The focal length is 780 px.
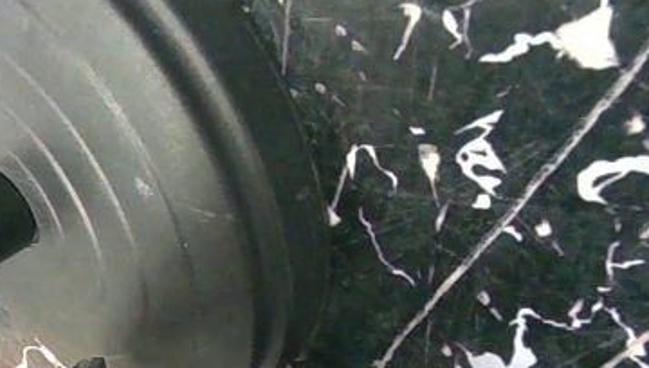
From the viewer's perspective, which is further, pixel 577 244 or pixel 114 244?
pixel 114 244

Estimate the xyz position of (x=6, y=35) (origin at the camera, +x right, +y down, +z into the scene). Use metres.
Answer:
(-0.050, -0.024, 0.120)

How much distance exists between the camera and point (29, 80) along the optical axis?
120mm

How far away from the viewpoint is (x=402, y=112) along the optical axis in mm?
105

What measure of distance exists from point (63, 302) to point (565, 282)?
0.09 meters

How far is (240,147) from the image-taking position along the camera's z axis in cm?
11.1

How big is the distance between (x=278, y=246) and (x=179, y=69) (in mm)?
31

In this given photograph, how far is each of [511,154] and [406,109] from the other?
0.048 ft

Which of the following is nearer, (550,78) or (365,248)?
(550,78)

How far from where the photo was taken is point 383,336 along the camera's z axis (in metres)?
0.13

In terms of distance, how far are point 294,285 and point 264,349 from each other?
0.01m

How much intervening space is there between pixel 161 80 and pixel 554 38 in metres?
0.05

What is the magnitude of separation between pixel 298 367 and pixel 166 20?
6.4 cm

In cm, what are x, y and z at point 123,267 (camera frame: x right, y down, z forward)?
(-3.4, 1.4, 12.9)

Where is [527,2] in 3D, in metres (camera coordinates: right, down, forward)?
(0.021, -0.019, 0.089)

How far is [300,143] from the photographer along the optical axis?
11.7 centimetres

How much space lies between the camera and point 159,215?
0.12 meters

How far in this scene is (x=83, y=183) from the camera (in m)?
0.12

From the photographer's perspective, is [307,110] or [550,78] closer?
[550,78]

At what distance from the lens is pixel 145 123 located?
112 millimetres

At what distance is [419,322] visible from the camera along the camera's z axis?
122mm
